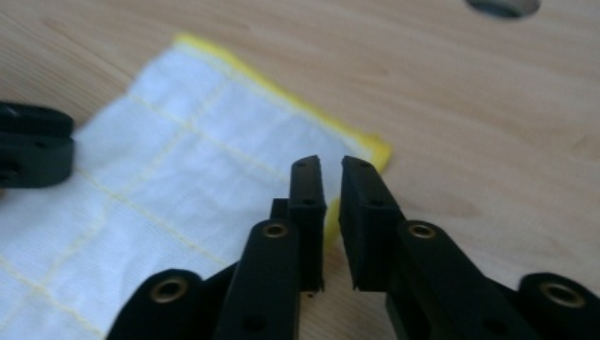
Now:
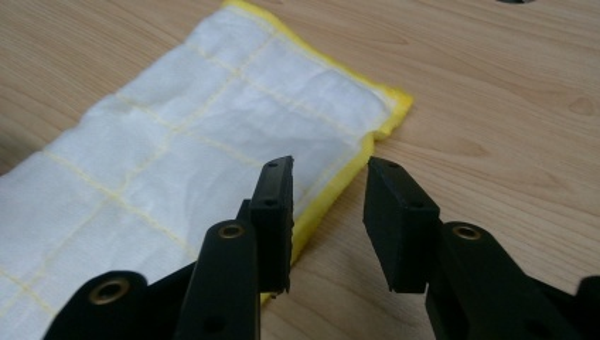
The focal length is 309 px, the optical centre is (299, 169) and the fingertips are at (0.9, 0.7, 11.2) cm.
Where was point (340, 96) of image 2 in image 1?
[306, 150]
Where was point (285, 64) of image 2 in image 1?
[244, 111]
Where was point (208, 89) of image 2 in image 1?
[155, 147]
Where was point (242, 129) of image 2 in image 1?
[190, 198]
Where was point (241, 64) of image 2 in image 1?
[193, 114]
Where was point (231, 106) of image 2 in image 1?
[181, 167]
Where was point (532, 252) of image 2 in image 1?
out of view
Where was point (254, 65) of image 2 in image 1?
[207, 115]
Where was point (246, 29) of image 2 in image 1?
[199, 71]
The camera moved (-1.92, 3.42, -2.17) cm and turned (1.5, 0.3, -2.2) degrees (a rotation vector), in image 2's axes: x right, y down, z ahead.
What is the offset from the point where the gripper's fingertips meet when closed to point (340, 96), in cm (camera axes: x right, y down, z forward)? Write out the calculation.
Same point in image 1: (306, 150)
Lens distortion: small
With the camera's turn undone = (306, 150) rotated by (-1.5, -0.3, 2.2) degrees = (305, 158)
Disparity in y = 158 - 96 = 62 px
Pixels from centre = 158 - 169 = -11 px
Depth = (focal length * move down - pixels from centre * move ahead) / disparity = (309 * 3.42 - (-11) * (-2.17)) / 62 = (1056.78 - 23.87) / 62 = 1032.91 / 62 = 16.7 cm
Right of the camera = (x - centre x) * depth / focal length = (340 - 299) * 16.7 / 309 = 2.2 cm
Down from the camera = (y - centre y) * depth / focal length = (96 - 169) * 16.7 / 309 = -3.9 cm
Offset = (right, down, depth) - fingertips = (2.2, -3.9, 16.7) - (0.9, 0.7, 11.2) = (1.3, -4.6, 5.5) cm
Would the fingertips close on that exact spot? no
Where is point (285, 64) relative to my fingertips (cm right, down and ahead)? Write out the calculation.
Same point in image 1: (244, 111)
Lens distortion: small
With the camera's turn undone = (244, 111) rotated by (-1.5, -0.3, 2.2) degrees = (245, 117)
Disparity in y = 117 - 64 = 53 px
Pixels from centre = 117 - 169 = -52 px
Depth = (focal length * move down - pixels from centre * move ahead) / disparity = (309 * 3.42 - (-52) * (-2.17)) / 53 = (1056.78 - 112.84) / 53 = 943.94 / 53 = 17.8 cm
Right of the camera = (x - centre x) * depth / focal length = (285 - 299) * 17.8 / 309 = -0.8 cm
Down from the camera = (y - centre y) * depth / focal length = (64 - 169) * 17.8 / 309 = -6.0 cm
Offset = (right, down, depth) - fingertips = (-0.8, -6.0, 17.8) - (0.9, 0.7, 11.2) = (-1.7, -6.7, 6.6) cm
Would the fingertips close on that exact spot? no
